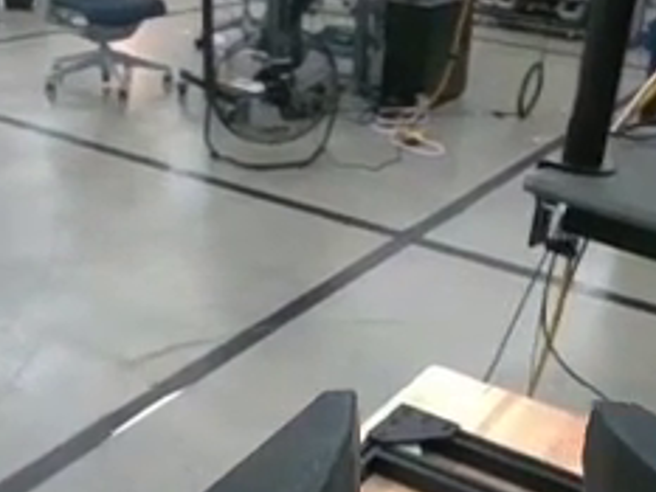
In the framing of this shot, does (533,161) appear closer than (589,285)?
No

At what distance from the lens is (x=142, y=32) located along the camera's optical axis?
533.8cm

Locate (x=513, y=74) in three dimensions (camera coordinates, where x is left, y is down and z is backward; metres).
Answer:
(-1.113, -1.020, -5.398)

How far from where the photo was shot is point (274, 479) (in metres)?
0.081

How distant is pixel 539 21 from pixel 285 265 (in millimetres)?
3374

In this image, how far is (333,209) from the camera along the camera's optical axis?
3557 mm

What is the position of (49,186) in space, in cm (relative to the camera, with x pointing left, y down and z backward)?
(107.4, -22.7, -362.3)

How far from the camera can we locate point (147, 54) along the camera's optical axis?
201.14 inches

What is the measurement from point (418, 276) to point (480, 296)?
0.758ft

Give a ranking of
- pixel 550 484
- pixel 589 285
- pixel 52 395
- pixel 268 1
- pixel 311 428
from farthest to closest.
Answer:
pixel 268 1
pixel 589 285
pixel 52 395
pixel 550 484
pixel 311 428

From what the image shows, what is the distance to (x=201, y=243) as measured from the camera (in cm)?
321.5

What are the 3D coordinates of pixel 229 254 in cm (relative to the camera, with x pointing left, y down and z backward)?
(33.0, 3.1, -314.9)

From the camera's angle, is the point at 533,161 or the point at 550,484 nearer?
the point at 550,484

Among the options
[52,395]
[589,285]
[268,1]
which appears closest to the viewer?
[52,395]

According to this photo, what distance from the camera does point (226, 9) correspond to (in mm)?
4705

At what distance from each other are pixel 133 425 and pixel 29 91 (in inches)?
119.25

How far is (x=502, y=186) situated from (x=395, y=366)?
1536mm

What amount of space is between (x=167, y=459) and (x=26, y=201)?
5.600ft

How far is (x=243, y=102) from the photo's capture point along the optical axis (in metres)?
4.432

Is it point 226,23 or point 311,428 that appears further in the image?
point 226,23

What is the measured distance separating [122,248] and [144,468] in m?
1.225

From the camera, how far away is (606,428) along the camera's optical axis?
9.5cm

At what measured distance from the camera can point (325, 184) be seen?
3775 millimetres
